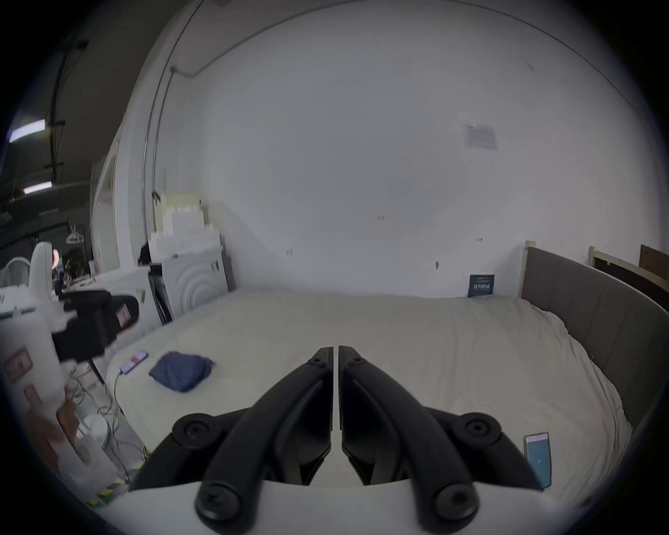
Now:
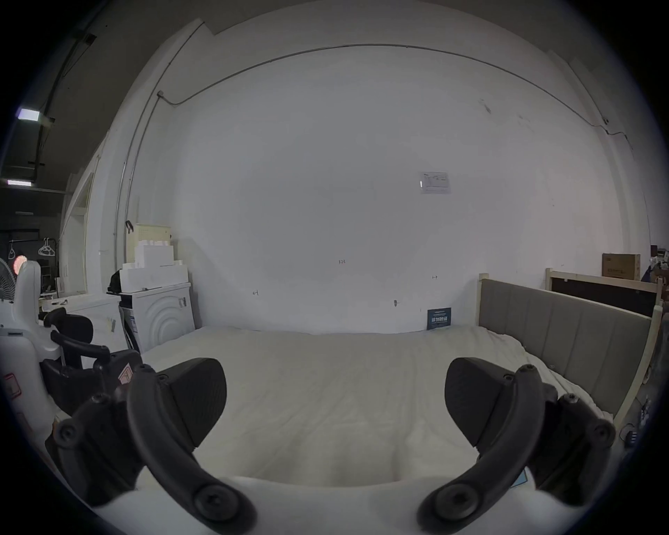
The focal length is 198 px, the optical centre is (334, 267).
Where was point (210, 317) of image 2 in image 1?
[244, 279]
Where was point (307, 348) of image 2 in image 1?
[343, 309]
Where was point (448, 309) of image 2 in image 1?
[492, 277]
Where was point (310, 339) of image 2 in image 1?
[346, 300]
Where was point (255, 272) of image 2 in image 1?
[289, 231]
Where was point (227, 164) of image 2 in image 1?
[253, 125]
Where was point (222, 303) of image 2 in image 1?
[255, 264]
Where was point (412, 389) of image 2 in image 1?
[453, 362]
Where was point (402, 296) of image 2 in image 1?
[445, 259]
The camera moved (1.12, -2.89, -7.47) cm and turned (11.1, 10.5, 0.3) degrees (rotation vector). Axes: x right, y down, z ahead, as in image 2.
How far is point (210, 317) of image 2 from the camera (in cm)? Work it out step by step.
In image 1: (244, 279)
Lens distortion: too large to triangulate
Depth ≈ 144.9 cm
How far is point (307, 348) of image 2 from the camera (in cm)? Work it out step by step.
In image 1: (343, 309)
Lens distortion: small
Corrected for the turn = (343, 309) rotated by (-11.1, -10.5, -0.3) degrees = (306, 352)
Disparity in y = 352 − 348 = 4 px, too small to triangulate
Depth ≈ 101.0 cm
